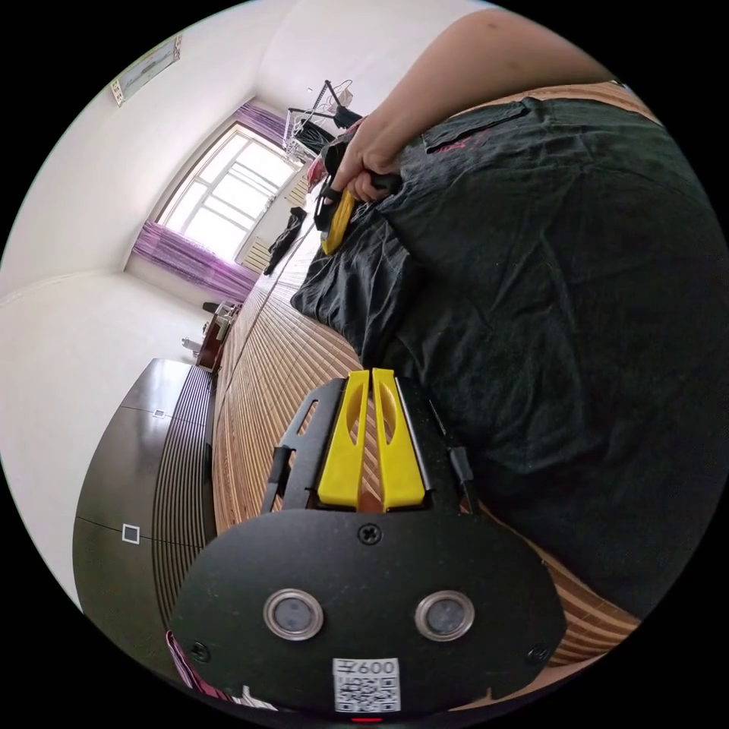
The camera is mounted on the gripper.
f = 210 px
Query: Of point (237, 271) and point (528, 279), which lies nearer to the camera?
Result: Point (528, 279)
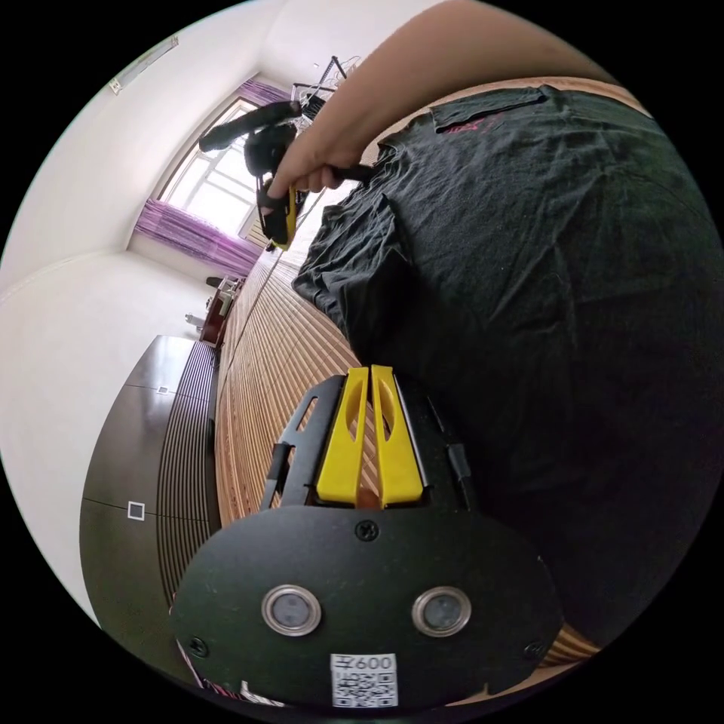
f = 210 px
Query: Of point (437, 249) and point (231, 297), which lies nearer to the camera?
Result: Point (437, 249)
